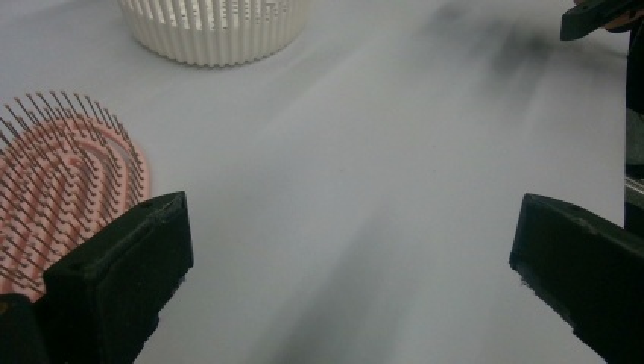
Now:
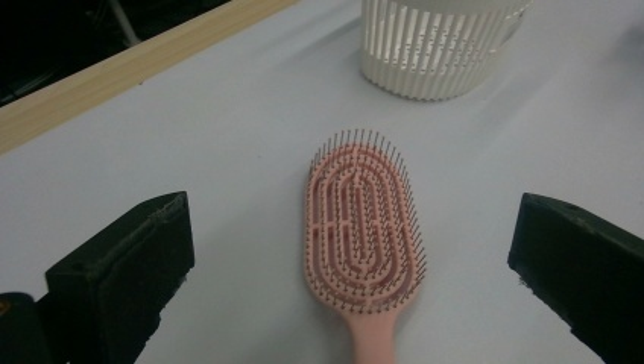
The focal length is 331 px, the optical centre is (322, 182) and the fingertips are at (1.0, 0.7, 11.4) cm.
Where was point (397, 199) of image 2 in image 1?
[125, 186]
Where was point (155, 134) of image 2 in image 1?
out of view
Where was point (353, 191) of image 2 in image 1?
[53, 181]
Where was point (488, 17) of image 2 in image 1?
out of view
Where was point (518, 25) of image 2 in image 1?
out of view
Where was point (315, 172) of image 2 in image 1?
[2, 157]
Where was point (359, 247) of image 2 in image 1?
[35, 261]
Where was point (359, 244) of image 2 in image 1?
[38, 257]
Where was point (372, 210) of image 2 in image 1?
[79, 204]
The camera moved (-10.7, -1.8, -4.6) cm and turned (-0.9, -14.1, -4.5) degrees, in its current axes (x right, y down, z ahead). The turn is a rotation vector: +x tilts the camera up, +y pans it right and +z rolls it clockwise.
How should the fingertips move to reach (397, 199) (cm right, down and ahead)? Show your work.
Match in image 1: (125, 186)
Lens distortion: small
Corrected for the turn = (125, 186) rotated by (0.9, 14.1, 4.5) degrees = (223, 170)
Parallax in x = 223 - 397 = -174 px
Pixels from centre = 223 - 322 = -99 px
Depth = (focal length * move right - pixels from centre * move ahead) / parallax = (331 * (-10.7) - (-99) * (-4.6)) / (-174) = (-3541.7 - 455.4) / (-174) = -3997.1 / (-174) = 23.0 cm
Right of the camera = (x - centre x) * depth / focal length = (397 - 322) * 23.0 / 331 = 5.2 cm
Down from the camera = (y - centre y) * depth / focal length = (199 - 182) * 23.0 / 331 = 1.2 cm
From the fingertips = (right, down, depth) - fingertips = (5.2, 1.2, 23.0) - (1.0, 0.7, 11.4) = (4.2, 0.5, 11.6) cm
Between the fingers? no
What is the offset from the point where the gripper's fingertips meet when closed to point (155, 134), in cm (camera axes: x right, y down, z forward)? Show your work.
Match in image 1: out of view, so can't triangulate
Depth by eye: about 27.7 cm
Right of the camera = (x - centre x) * depth / focal length = (155 - 322) * 27.7 / 331 = -14.0 cm
Down from the camera = (y - centre y) * depth / focal length = (134 - 182) * 27.7 / 331 = -4.0 cm
From the fingertips = (right, down, depth) - fingertips = (-14.0, -4.0, 27.7) - (1.0, 0.7, 11.4) = (-15.0, -4.7, 16.3) cm
Between the fingers? no
